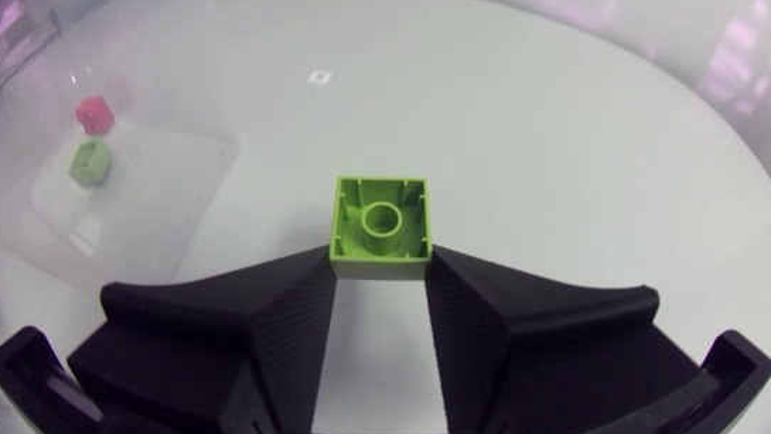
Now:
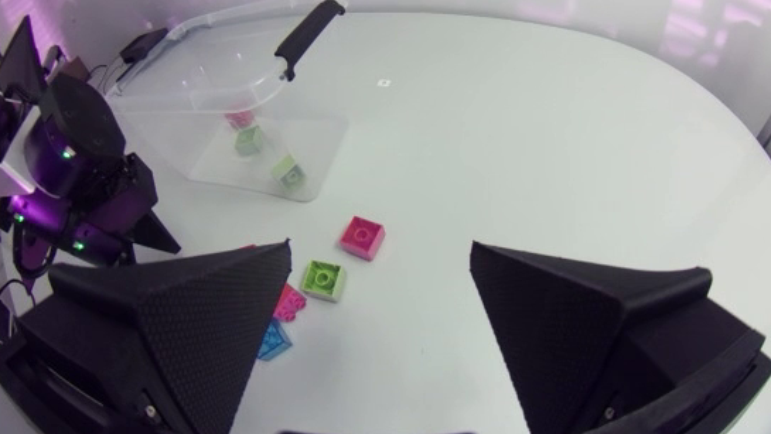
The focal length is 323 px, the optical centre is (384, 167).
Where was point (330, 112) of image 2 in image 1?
[217, 122]
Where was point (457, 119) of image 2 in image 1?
[447, 168]
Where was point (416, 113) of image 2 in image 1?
[368, 145]
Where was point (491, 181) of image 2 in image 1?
hidden
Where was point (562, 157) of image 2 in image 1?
[624, 264]
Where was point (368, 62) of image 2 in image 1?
[303, 41]
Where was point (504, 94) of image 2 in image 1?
[529, 125]
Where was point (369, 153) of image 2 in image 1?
[263, 224]
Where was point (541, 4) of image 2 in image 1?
[569, 0]
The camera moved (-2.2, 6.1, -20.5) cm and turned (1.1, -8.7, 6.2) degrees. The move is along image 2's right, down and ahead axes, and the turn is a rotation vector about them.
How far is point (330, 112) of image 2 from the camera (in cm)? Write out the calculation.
Same point in image 1: (217, 122)
Lens distortion: too large to triangulate
Depth: about 45.4 cm
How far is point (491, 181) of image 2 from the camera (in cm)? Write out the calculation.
Same point in image 1: hidden, so can't triangulate
Depth: about 33.9 cm
